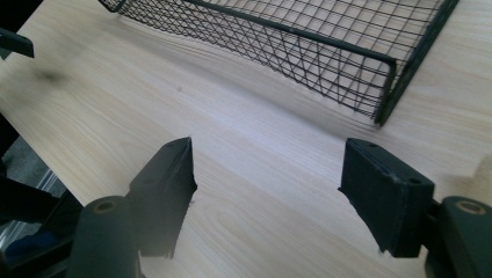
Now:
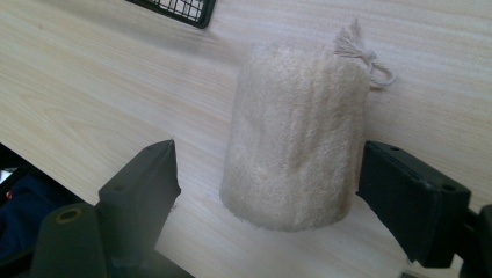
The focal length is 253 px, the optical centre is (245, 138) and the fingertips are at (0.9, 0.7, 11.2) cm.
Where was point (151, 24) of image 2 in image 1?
[314, 112]
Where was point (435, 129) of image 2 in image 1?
out of view
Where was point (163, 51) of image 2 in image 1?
[324, 137]
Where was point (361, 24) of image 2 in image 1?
out of view
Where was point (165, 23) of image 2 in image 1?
[332, 114]
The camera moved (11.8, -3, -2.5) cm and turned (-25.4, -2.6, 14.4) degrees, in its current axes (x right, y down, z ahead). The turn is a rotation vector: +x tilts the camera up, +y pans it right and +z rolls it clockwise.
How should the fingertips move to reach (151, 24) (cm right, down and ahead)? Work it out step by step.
In image 1: (314, 112)
Lens distortion: small
Corrected for the turn = (314, 112) rotated by (25.4, 2.6, -14.4) degrees = (314, -39)
Parallax in x = 314 − 151 = 163 px
Pixels from centre = 314 − 245 = 69 px
Depth = (focal length × move right − pixels from centre × move ahead) ÷ parallax = (253 × 11.8 − 69 × (-2.5)) ÷ 163 = (2985.4 − (-172.5)) ÷ 163 = 3157.9 ÷ 163 = 19.4 cm
Right of the camera = (x − centre x) × depth ÷ focal length = (151 − 245) × 19.4 ÷ 253 = -7.2 cm
Down from the camera = (y − centre y) × depth ÷ focal length = (24 − 138) × 19.4 ÷ 253 = -8.7 cm
From the fingertips = (right, down, depth) − fingertips = (-7.2, -8.7, 19.4) − (0.9, 0.7, 11.2) = (-8.1, -9.4, 8.2) cm
Would closing now pinch that exact spot? no
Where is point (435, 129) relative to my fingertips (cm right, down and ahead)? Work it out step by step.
In image 1: out of view, so can't triangulate
Depth ≈ 13.2 cm
Right of the camera = (x − centre x) × depth ÷ focal length = (435 − 245) × 13.2 ÷ 253 = 9.9 cm
Down from the camera = (y − centre y) × depth ÷ focal length = (129 − 138) × 13.2 ÷ 253 = -0.5 cm
From the fingertips = (right, down, depth) − fingertips = (9.9, -0.5, 13.2) − (0.9, 0.7, 11.2) = (9.0, -1.2, 2.0) cm
Would closing now pinch that exact spot? no
